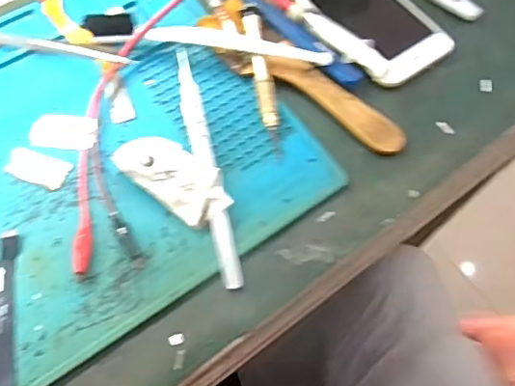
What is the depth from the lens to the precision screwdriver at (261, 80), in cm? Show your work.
Edge pixels: (249, 4), (277, 156)
Real span across the line of sight: about 10.4 cm
Span in the image = sqrt((277 - 249)^2 + (156 - 4)^2) = 155 px
Focal length: about 540 px
Distance from the camera = focal length * real span / span in the image = 540 * 10.4 / 155 = 36.2 cm
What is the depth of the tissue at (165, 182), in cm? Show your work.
Edge pixels: (139, 138), (227, 207)
Real span across the line of sight: about 6.9 cm
Span in the image = sqrt((227 - 139)^2 + (207 - 138)^2) = 112 px
Distance from the camera = focal length * real span / span in the image = 540 * 6.9 / 112 = 33.3 cm
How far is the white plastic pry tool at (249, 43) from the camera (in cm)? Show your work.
Edge pixels: (149, 31), (333, 57)
Real span across the line of sight: about 13.1 cm
Span in the image = sqrt((333 - 149)^2 + (57 - 31)^2) = 186 px
Distance from the camera = focal length * real span / span in the image = 540 * 13.1 / 186 = 38.0 cm
